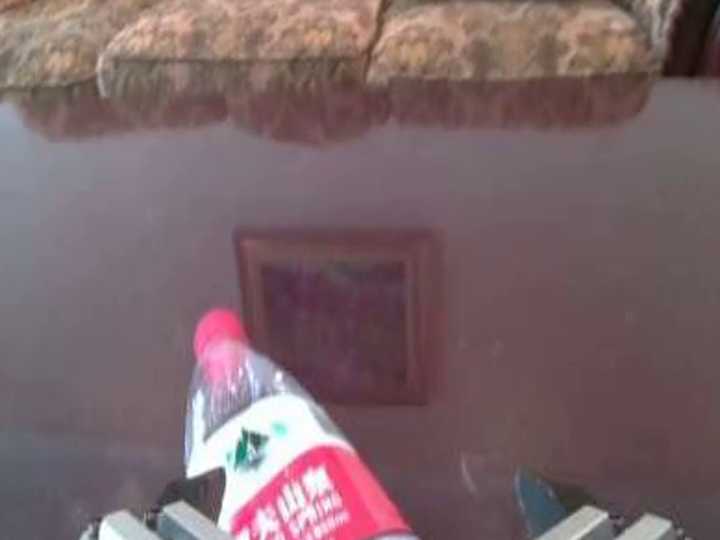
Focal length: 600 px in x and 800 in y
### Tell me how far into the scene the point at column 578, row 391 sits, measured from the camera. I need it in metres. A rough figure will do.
0.39 metres

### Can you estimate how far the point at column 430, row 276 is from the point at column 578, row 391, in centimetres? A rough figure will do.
14 centimetres

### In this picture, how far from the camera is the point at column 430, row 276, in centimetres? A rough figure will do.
49 centimetres

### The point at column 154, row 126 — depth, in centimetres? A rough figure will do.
75 centimetres

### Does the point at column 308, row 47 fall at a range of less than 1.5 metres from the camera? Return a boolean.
true

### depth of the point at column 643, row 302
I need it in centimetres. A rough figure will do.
45 centimetres

